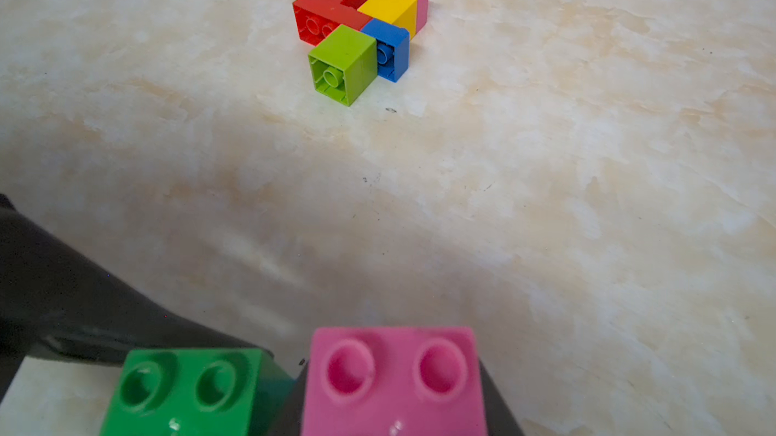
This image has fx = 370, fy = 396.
how much do we translate the arm in the plane normal to the approach direction to target the green brick near <343, 63>
Answer in m. A rough figure will do.

Left: 0.04 m; up: 0.04 m.

Follow the gripper's pointing line: does it get within 0.024 m of the blue brick near <391, 35>?

No.

By how much should the gripper move forward to bring its tips level with the blue brick near <391, 35>? Answer in m. A rough figure will do.

0.21 m.

if the hand moves 0.1 m straight ahead, does it still fall short of the green brick near <343, 63>

Yes.

